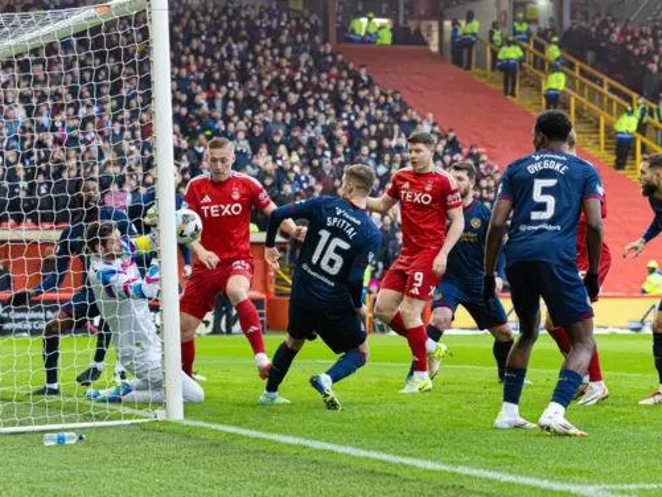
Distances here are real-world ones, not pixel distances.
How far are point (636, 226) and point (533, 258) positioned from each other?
52471 mm

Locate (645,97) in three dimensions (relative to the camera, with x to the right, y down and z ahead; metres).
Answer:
(10.39, -5.00, 77.80)

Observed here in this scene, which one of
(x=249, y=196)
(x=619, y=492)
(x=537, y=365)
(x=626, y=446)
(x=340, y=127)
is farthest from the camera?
(x=340, y=127)

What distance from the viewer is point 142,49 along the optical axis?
19274 millimetres

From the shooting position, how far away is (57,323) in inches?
796

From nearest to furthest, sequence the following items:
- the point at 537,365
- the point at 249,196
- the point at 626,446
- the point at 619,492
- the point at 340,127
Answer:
the point at 619,492
the point at 626,446
the point at 249,196
the point at 537,365
the point at 340,127

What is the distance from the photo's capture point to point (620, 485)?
431 inches

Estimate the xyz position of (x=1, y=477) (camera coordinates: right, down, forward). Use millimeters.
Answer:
(-1645, 1146, 11814)

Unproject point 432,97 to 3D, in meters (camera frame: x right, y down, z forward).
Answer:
(3.30, -4.90, 76.40)

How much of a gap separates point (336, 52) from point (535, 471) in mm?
66686

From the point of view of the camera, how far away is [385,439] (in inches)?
560

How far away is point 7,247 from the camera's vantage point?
46940 millimetres

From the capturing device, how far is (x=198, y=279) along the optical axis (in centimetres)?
2025

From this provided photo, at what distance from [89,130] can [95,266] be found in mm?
24061

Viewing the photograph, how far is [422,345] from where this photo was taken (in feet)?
67.9

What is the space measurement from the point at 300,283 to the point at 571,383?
13.1ft

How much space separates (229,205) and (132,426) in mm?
4777

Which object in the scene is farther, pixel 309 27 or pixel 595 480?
pixel 309 27

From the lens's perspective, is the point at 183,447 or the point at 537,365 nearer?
the point at 183,447

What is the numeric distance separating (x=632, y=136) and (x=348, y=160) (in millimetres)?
11747

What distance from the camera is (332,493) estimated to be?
10.7 m

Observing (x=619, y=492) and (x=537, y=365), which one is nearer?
(x=619, y=492)

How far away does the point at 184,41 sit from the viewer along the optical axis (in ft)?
215
